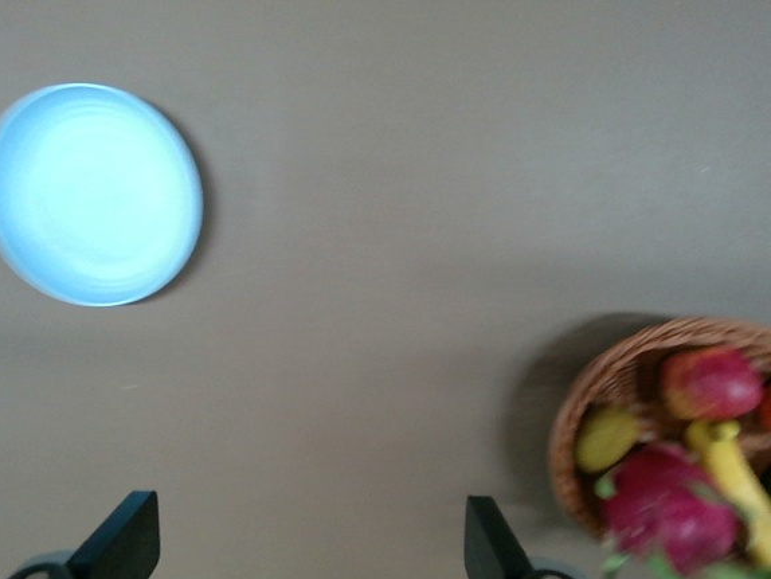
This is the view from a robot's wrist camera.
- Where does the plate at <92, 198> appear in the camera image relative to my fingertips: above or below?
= Above.
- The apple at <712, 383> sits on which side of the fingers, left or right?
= right
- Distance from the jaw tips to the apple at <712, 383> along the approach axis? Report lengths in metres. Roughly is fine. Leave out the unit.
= 0.28
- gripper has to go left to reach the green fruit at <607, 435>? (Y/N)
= N.
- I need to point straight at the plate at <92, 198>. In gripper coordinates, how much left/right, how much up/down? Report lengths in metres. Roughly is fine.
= left by 0.23, then up by 0.16
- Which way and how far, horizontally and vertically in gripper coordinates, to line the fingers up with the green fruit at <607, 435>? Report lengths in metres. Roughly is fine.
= right by 0.25, then down by 0.06
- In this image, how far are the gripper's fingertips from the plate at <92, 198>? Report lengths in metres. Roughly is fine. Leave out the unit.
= 0.44
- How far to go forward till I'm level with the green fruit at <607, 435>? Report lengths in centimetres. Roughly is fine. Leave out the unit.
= 30
